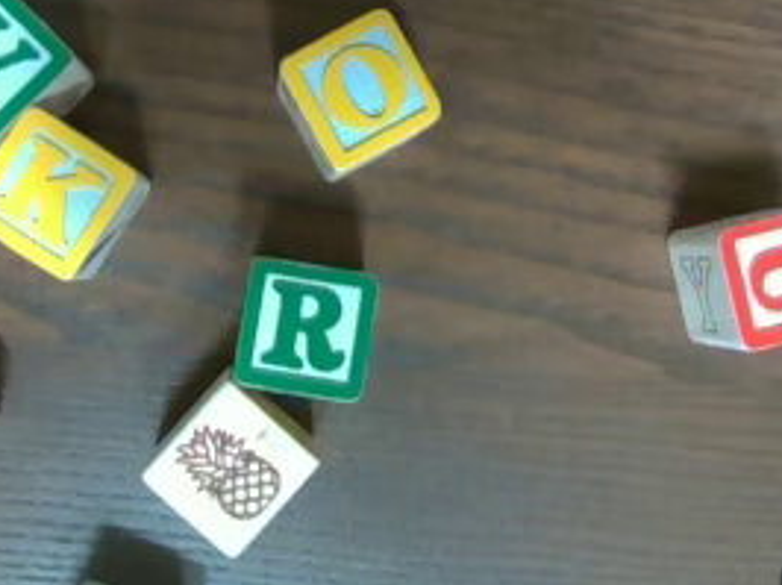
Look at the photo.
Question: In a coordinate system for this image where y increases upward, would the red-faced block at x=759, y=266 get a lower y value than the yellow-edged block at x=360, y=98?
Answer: yes

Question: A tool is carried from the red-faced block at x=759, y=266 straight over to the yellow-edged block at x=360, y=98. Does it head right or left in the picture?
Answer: left

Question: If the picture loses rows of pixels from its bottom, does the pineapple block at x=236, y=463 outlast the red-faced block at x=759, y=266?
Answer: no

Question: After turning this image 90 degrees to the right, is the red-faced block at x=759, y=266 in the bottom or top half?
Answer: bottom

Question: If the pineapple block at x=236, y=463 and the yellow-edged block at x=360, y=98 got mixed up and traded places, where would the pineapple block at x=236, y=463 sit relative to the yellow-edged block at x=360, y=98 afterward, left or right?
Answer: right

